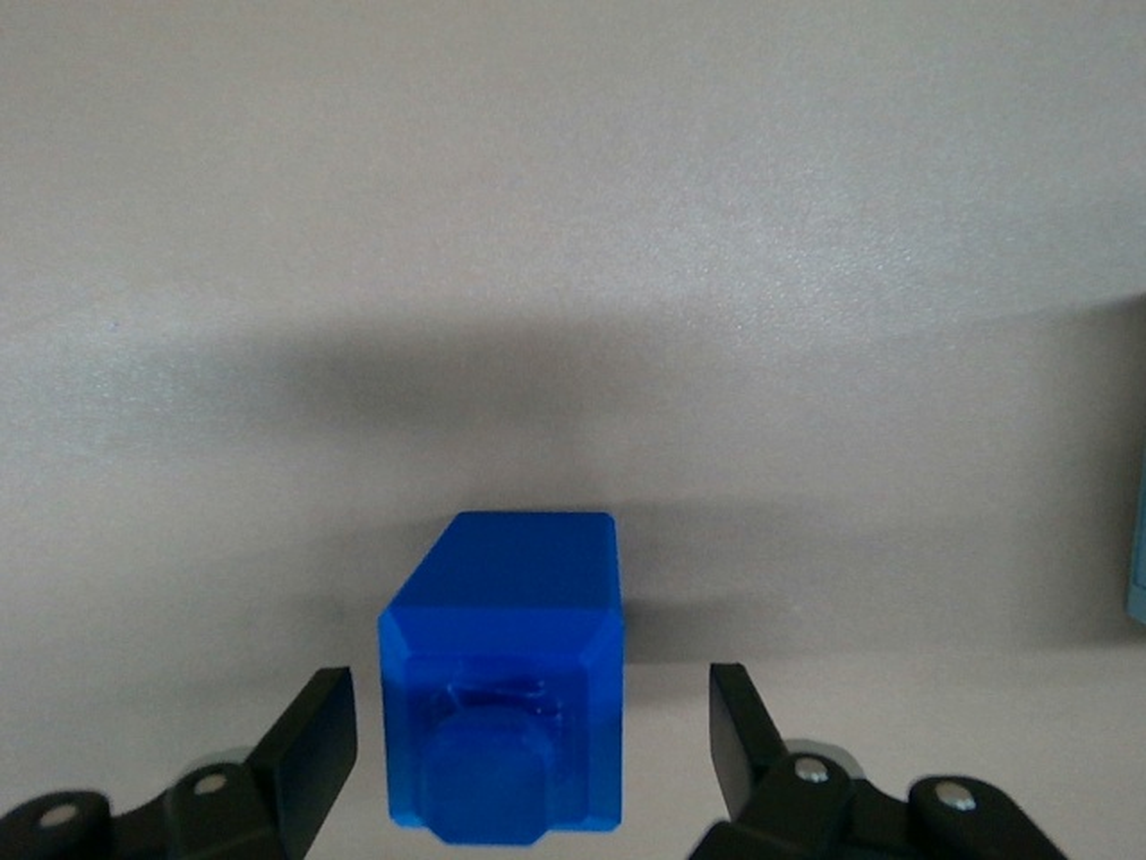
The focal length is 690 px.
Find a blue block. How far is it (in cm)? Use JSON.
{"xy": [504, 631], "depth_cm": 12.8}
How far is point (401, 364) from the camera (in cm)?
18.6
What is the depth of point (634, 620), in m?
0.195
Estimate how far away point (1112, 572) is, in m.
0.189
